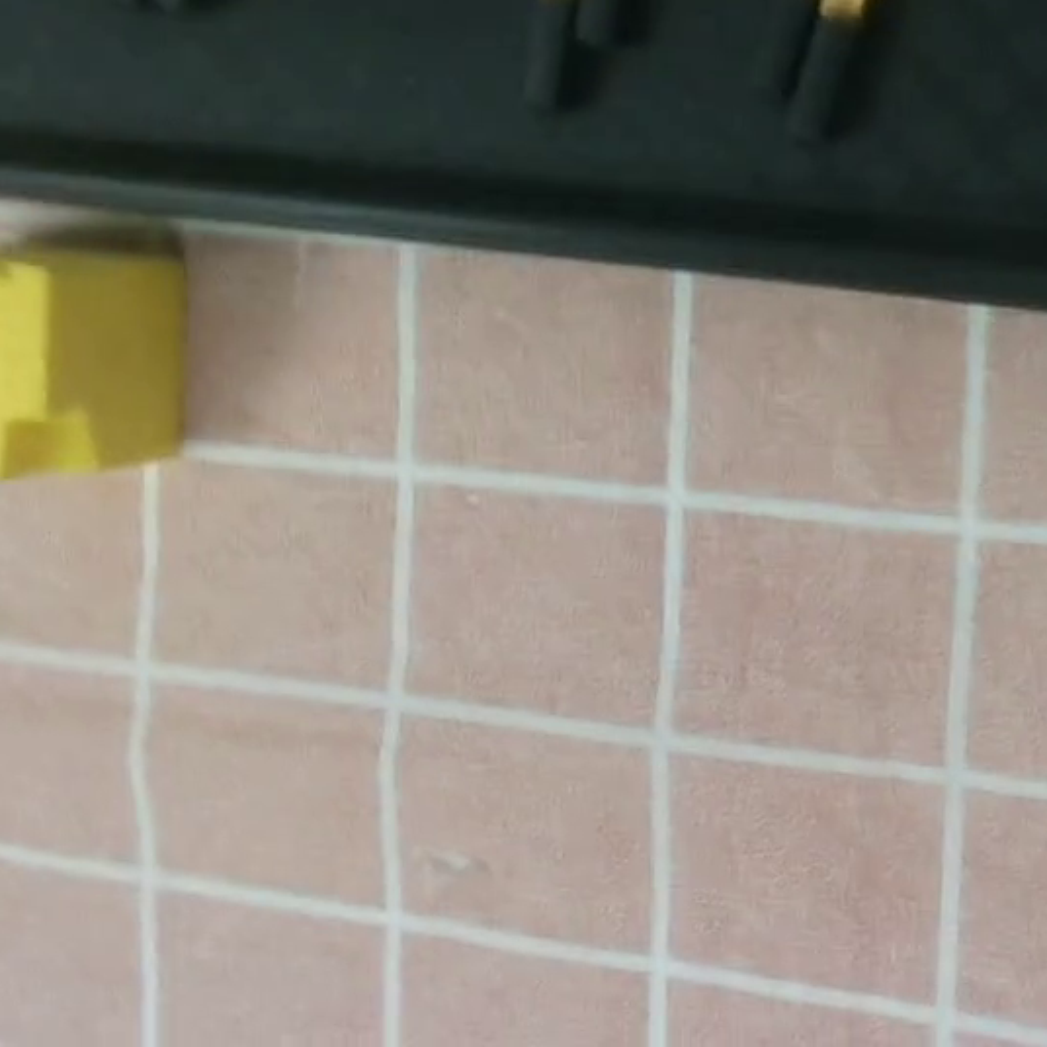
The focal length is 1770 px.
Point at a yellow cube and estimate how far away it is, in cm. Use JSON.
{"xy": [26, 340], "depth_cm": 29.1}
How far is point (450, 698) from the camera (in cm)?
31.2
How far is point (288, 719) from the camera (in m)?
0.321
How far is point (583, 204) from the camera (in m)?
0.297
